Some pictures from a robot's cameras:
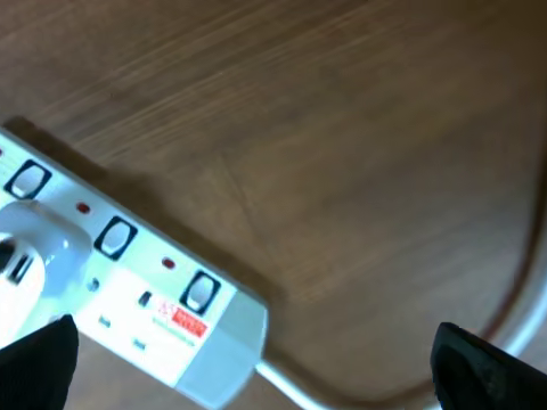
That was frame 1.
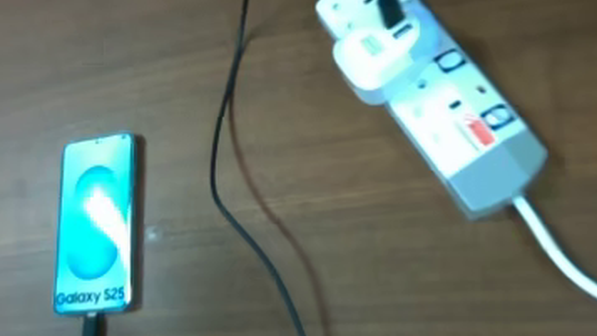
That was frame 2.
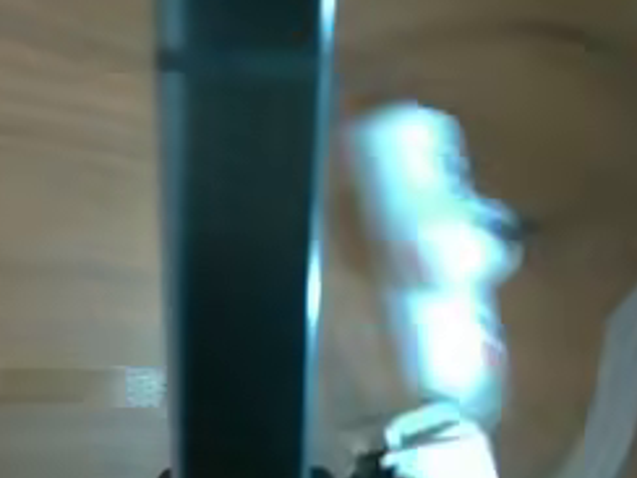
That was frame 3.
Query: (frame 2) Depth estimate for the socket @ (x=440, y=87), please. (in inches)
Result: approx. 14.8 inches
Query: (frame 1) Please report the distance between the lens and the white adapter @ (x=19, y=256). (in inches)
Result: approx. 6.1 inches
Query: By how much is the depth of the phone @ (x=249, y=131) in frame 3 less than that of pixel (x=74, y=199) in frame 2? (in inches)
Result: 15.9 inches
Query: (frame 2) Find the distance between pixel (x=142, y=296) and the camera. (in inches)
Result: approx. 16.5 inches
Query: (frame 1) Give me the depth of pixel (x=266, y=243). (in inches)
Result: approx. 8.9 inches
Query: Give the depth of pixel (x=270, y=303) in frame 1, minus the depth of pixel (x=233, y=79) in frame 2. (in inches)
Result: -9.0 inches
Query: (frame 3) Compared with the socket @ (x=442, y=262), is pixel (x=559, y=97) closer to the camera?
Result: no
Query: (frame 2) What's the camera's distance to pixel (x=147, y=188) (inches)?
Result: approx. 17.7 inches
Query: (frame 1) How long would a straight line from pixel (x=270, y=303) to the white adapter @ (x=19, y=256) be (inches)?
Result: approx. 5.4 inches
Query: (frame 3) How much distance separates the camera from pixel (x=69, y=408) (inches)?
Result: approx. 15.0 inches
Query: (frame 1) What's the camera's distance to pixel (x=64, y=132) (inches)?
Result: approx. 8.2 inches
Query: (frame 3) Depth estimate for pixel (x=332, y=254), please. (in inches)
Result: approx. 19.8 inches
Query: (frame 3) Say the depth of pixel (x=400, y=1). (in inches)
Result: approx. 21.6 inches
